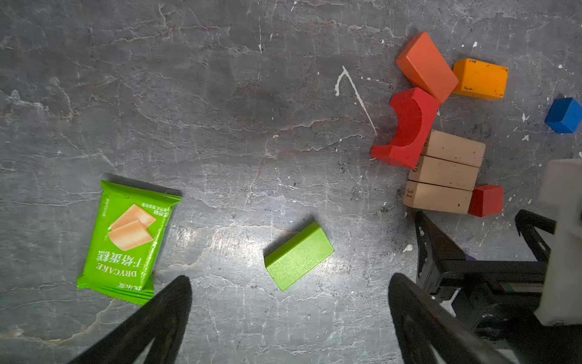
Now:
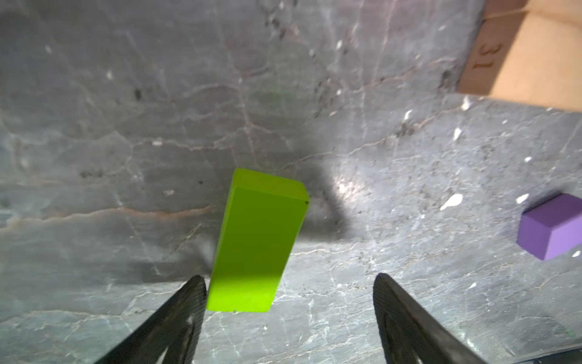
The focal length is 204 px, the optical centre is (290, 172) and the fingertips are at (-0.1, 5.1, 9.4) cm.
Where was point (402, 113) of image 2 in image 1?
[382, 202]
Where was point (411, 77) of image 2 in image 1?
[386, 189]
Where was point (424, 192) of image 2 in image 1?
[394, 240]
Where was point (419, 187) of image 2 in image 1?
[391, 237]
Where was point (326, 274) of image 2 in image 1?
[346, 282]
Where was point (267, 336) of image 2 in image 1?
[308, 325]
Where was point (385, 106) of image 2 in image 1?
[376, 199]
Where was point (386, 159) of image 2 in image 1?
[377, 221]
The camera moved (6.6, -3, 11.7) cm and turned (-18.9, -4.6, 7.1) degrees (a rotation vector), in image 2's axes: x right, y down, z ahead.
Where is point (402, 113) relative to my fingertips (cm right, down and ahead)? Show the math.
In image 1: (382, 202)
Lens distortion: small
Corrected for the turn = (382, 202) rotated by (18.9, 4.6, -7.1) degrees = (403, 121)
Shift in y = 121 - 113 = 8 px, too small to triangulate
Depth by eye ≈ 8.6 cm
Right of the camera ≈ 4.7 cm
Down from the camera ≈ -2.3 cm
From the fingertips = (right, down, depth) - fingertips = (4.7, -2.3, 8.6) - (-0.1, 5.1, 9.4) = (4.8, -7.4, -0.8) cm
Between the fingers? no
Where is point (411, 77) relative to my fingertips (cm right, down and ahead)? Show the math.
In image 1: (386, 189)
Lens distortion: small, but non-square pixels can throw off triangulation
Depth by eye ≈ 8.1 cm
Right of the camera ≈ 4.8 cm
Down from the camera ≈ -3.5 cm
From the fingertips = (right, down, depth) - fingertips = (4.8, -3.5, 8.1) - (-0.1, 5.1, 9.4) = (4.9, -8.6, -1.3) cm
Between the fingers? no
